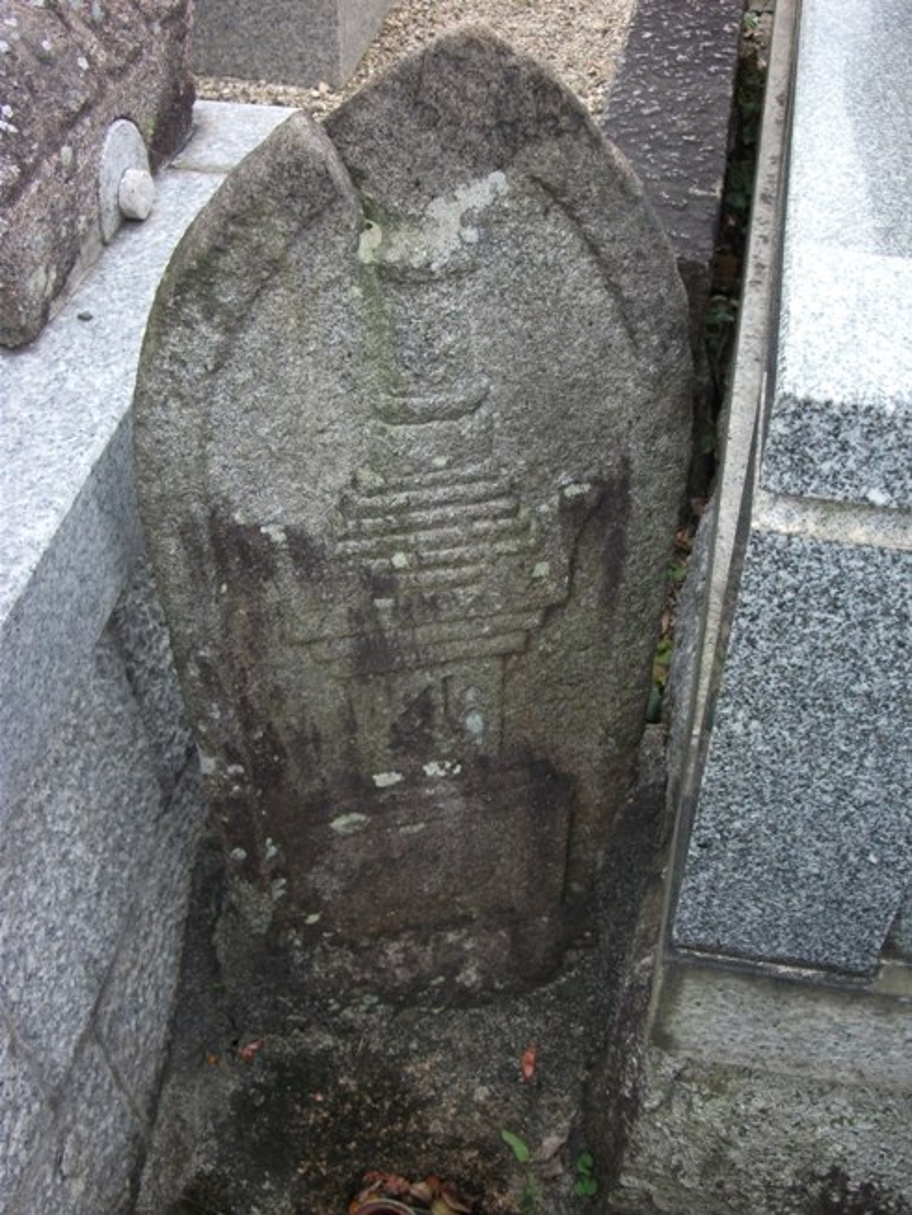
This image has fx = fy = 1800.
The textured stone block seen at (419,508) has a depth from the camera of 1.3 m.
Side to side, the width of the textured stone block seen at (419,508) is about 0.4 m.
